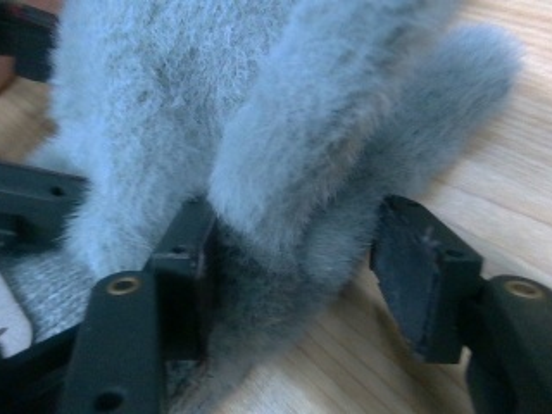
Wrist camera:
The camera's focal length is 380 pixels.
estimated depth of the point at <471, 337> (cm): 6.8
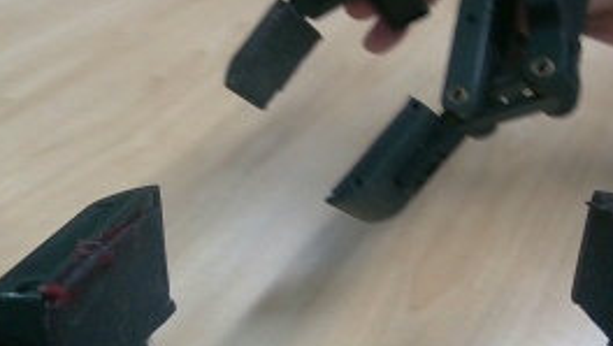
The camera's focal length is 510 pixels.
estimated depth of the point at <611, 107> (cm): 34.9
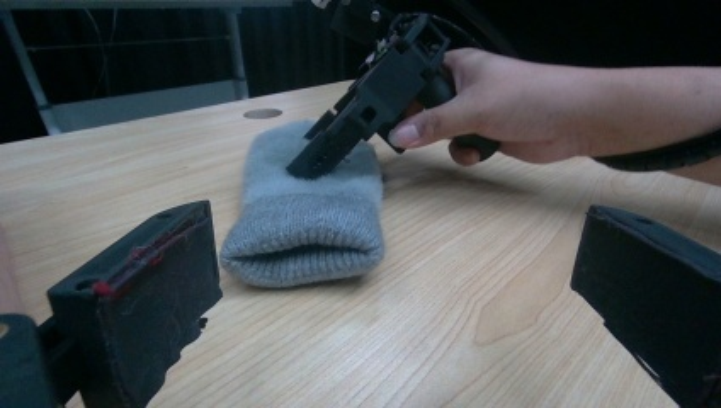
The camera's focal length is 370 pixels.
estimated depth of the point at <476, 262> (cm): 21.5
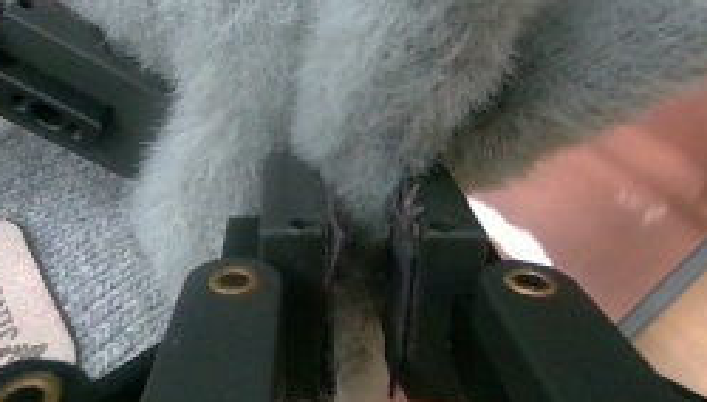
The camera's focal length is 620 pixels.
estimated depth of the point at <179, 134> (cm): 10.8
